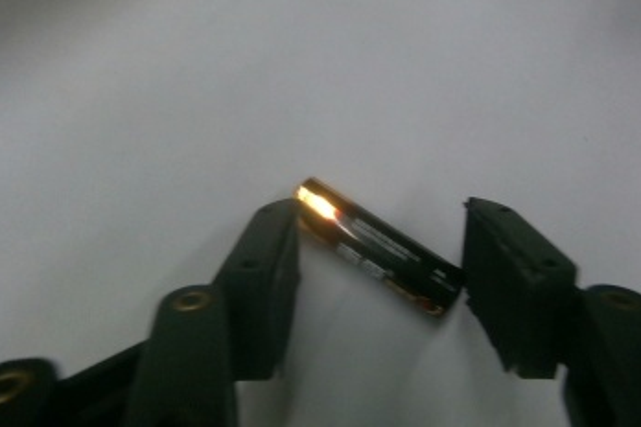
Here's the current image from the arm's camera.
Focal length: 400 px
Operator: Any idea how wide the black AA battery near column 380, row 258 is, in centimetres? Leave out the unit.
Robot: 1.3
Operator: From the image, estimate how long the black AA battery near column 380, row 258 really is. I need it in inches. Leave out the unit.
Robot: 1.8
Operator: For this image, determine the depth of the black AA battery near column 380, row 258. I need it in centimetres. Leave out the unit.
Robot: 10.4
